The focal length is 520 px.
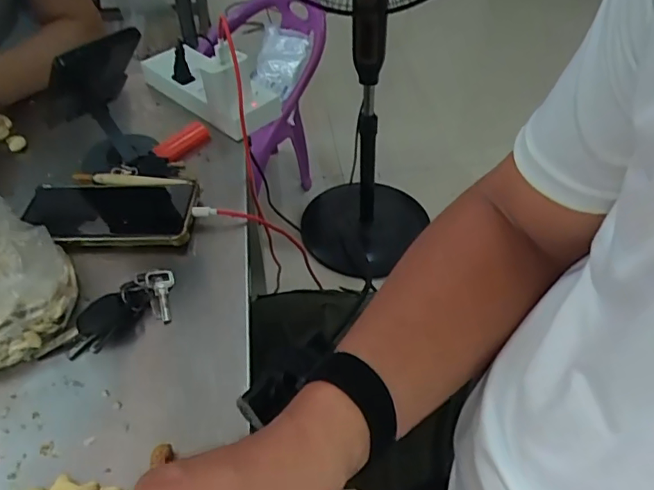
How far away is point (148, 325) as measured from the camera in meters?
0.433

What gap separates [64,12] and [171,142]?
289mm

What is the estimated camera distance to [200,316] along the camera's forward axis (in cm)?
43.2

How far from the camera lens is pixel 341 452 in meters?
0.261

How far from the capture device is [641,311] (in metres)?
0.207

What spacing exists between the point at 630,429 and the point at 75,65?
0.450m

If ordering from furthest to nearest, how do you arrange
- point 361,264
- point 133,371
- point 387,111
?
1. point 361,264
2. point 387,111
3. point 133,371

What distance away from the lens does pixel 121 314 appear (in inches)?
16.59

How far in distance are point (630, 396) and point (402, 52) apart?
1044 millimetres

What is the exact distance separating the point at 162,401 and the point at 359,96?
1.207 m

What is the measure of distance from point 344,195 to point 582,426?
4.646 ft

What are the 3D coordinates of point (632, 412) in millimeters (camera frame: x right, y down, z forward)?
(126, 69, 215)

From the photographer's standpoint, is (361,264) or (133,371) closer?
(133,371)

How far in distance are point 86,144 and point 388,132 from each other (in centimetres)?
96.3

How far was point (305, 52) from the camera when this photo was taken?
1426 millimetres

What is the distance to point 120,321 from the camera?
42.3 cm

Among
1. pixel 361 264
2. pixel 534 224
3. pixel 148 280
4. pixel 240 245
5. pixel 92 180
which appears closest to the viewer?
pixel 534 224

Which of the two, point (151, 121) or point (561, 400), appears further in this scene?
point (151, 121)

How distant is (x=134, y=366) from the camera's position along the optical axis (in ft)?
1.323

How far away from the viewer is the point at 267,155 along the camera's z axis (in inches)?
64.71

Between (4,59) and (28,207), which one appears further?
(4,59)

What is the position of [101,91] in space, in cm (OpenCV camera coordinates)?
(-22.6, -15.3, 52.1)

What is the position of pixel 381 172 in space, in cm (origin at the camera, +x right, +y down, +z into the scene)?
(16.6, -22.1, 159.3)
